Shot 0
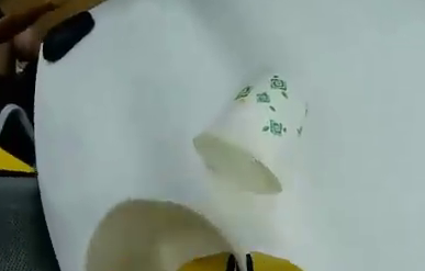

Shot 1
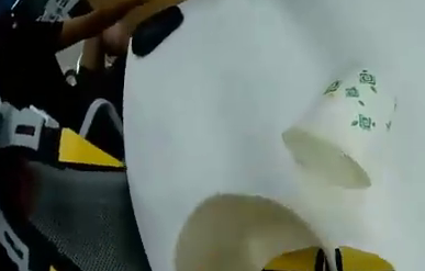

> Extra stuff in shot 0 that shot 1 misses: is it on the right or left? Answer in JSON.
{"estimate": "right"}
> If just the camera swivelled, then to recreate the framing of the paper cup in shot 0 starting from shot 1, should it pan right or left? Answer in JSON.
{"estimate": "right"}
